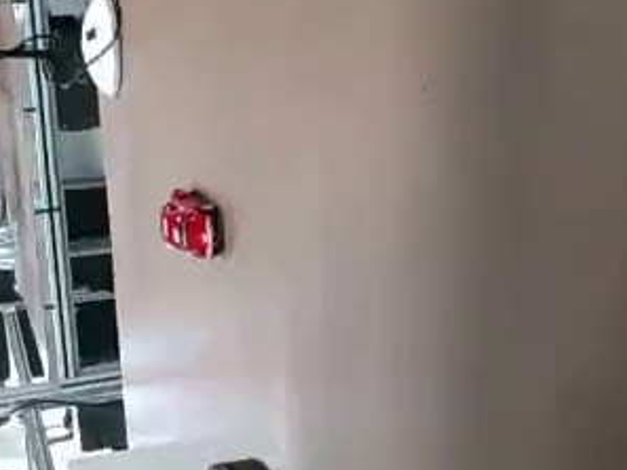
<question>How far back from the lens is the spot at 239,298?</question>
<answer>69.8 centimetres</answer>
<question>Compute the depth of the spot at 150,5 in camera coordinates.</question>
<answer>87.0 centimetres</answer>
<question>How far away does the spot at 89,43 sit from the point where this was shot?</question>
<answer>112.0 centimetres</answer>
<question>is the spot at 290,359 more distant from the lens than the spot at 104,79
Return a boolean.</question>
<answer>false</answer>
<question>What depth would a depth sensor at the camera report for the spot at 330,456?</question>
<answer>55.4 centimetres</answer>
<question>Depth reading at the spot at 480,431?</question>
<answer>38.4 centimetres</answer>
